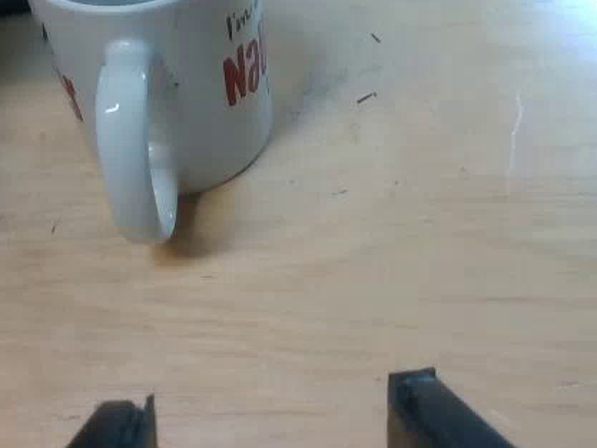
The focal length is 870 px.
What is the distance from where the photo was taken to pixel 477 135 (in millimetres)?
360

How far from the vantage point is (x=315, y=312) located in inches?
12.35

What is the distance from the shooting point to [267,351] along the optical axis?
12.02 inches

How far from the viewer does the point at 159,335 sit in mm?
311

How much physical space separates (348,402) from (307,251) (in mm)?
64

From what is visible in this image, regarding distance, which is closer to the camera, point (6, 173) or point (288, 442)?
point (288, 442)

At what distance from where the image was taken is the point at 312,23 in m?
0.405

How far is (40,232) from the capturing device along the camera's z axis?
34.2cm

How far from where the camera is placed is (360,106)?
37.2 centimetres

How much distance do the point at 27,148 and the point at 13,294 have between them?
0.243 ft

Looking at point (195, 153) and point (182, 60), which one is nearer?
point (182, 60)

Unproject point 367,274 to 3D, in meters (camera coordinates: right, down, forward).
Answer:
(0.025, 0.018, 0.322)

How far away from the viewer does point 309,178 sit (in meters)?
0.351

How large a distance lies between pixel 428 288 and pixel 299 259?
4.8 cm

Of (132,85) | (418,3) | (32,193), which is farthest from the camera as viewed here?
(418,3)

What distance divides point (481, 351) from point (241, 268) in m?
0.091

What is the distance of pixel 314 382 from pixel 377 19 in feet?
0.603

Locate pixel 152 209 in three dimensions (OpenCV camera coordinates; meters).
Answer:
(-0.049, -0.005, 0.290)

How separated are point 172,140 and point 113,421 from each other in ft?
0.703

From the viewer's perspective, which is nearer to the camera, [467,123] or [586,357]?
[586,357]

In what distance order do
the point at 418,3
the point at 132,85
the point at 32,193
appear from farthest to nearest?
1. the point at 418,3
2. the point at 32,193
3. the point at 132,85

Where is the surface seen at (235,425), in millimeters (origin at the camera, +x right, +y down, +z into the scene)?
(-21, 67, 289)

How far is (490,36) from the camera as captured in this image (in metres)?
0.392
